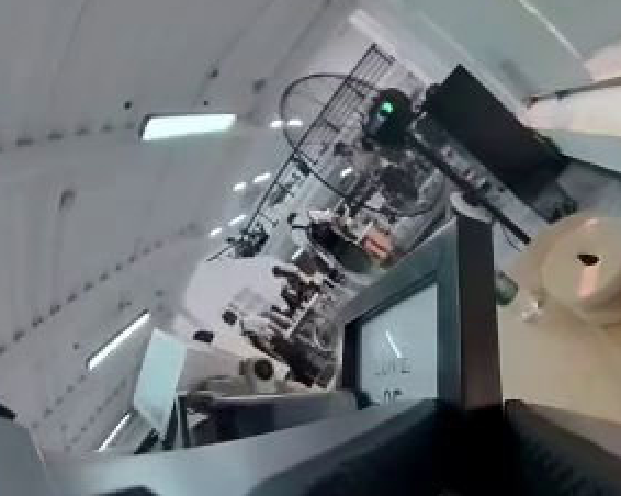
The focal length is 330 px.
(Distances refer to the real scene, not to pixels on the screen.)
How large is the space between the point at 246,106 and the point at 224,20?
158.8cm

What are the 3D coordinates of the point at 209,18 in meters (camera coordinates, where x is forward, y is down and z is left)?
(2.992, -2.072, 1.113)

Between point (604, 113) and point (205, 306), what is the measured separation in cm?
637.5

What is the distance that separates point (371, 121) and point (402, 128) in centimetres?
14.3

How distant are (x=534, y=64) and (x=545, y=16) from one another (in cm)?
67.2

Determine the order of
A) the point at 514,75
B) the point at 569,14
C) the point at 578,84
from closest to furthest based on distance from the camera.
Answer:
the point at 569,14 < the point at 578,84 < the point at 514,75

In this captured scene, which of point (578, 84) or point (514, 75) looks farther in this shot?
point (514, 75)

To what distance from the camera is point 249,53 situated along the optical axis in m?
3.879

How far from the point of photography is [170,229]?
5.334m

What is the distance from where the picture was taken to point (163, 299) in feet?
20.412

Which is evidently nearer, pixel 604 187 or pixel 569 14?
pixel 569 14

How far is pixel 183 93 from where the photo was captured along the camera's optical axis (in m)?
3.557

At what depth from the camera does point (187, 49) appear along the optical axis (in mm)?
3108

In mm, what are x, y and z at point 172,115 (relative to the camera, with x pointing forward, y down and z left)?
(3134, -1159, 1320)

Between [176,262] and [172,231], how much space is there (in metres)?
0.747

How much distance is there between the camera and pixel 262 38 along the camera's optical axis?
3811 mm

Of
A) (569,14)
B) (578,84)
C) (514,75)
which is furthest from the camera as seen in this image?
(514,75)

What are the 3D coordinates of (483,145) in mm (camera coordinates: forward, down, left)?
(2212, -801, -1252)

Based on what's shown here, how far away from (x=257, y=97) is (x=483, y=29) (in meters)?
3.550

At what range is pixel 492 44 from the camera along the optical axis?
1940 millimetres

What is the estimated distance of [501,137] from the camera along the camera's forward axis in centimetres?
213.3

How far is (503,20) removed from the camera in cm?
144.2
